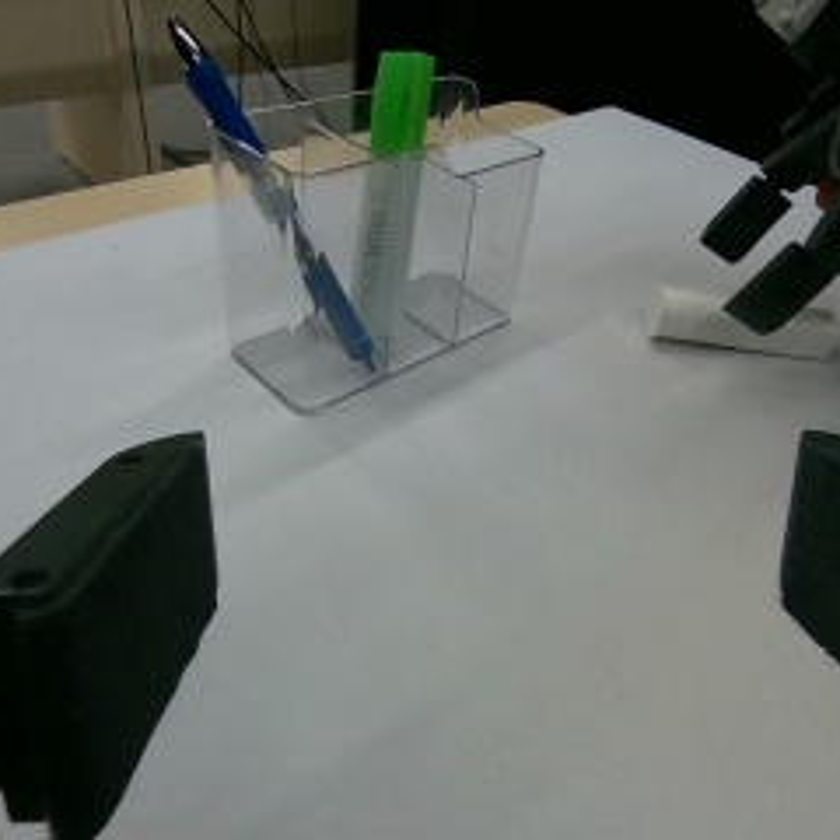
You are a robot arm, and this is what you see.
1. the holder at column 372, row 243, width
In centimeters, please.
13.4
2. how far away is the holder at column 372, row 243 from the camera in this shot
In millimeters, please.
279
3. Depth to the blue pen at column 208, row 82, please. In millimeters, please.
264
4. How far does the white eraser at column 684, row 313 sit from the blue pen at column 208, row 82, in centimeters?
23.0
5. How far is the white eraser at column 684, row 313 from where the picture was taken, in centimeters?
36.1
